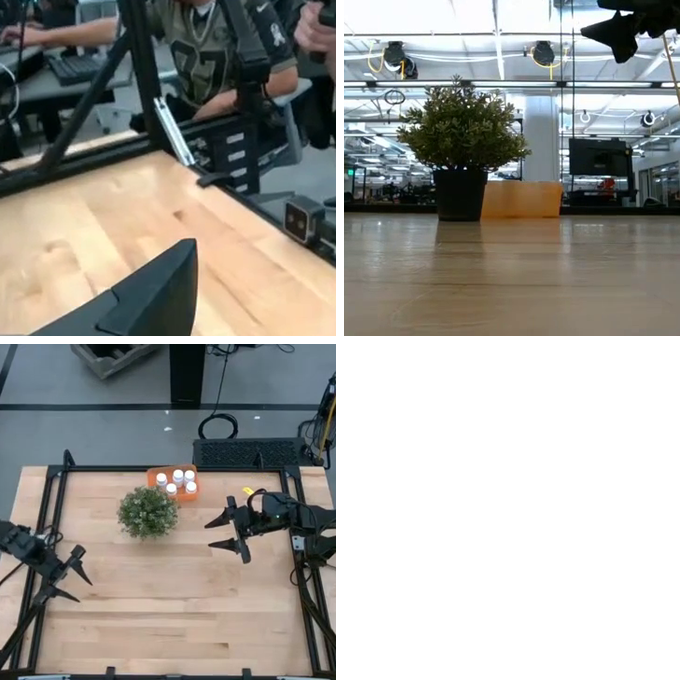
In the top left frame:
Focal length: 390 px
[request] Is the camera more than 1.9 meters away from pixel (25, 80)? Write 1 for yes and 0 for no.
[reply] 0
